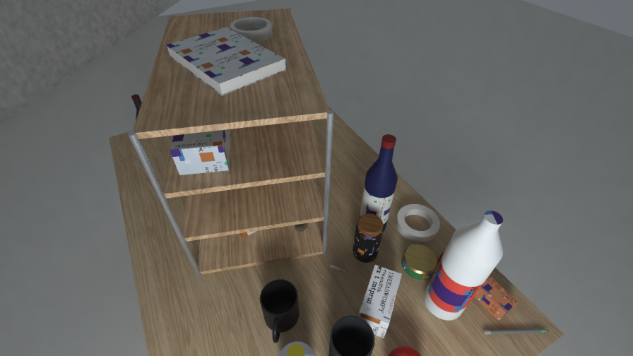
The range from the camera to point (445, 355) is 27.5 in.
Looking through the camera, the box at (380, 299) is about 27.8 in away.
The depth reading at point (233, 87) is 24.1 in.
